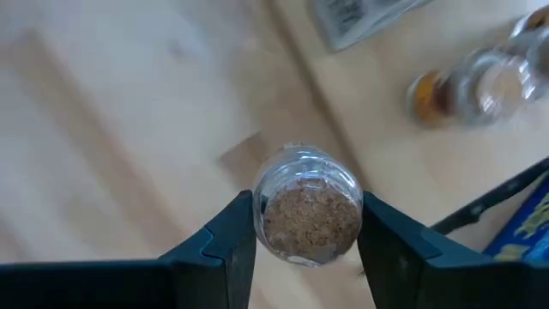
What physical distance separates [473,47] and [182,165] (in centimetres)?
23.9

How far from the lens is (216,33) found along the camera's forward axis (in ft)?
0.730

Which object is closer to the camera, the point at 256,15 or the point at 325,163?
the point at 325,163

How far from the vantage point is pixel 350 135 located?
0.197 meters

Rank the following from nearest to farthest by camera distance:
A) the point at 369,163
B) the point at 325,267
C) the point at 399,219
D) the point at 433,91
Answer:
the point at 399,219 → the point at 433,91 → the point at 369,163 → the point at 325,267

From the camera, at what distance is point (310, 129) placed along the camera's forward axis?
237 mm

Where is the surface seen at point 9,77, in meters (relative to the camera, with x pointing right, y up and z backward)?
(-0.206, 0.060, -0.210)

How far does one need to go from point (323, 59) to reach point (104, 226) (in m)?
0.217

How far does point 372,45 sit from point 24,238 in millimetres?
306

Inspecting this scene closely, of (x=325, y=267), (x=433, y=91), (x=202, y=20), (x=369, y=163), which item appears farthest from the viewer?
(x=325, y=267)

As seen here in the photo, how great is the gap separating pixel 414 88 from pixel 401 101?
12 millimetres

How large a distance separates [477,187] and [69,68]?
327mm

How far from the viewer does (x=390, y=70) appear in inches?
7.69

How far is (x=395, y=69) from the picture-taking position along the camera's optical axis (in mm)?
196

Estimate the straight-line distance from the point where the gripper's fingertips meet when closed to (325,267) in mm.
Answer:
164

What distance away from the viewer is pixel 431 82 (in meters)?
0.181

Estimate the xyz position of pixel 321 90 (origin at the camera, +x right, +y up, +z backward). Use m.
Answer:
(0.029, 0.047, -0.198)

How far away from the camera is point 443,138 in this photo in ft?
0.668

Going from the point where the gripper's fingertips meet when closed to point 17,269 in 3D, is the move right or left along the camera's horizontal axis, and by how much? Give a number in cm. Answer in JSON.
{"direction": "left", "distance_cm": 4.4}

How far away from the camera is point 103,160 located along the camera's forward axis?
0.222 meters

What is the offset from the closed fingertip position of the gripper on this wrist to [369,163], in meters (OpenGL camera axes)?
(0.054, 0.013, -0.091)

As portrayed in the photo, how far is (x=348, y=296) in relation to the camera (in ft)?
0.831

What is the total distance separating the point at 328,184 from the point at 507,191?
10.15 inches

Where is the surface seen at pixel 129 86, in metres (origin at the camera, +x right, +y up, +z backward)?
(-0.119, 0.056, -0.219)

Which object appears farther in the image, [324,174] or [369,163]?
[369,163]

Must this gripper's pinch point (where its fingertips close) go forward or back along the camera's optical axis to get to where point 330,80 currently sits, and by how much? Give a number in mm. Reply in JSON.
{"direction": "forward", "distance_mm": 83}

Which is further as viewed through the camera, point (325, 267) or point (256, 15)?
point (325, 267)
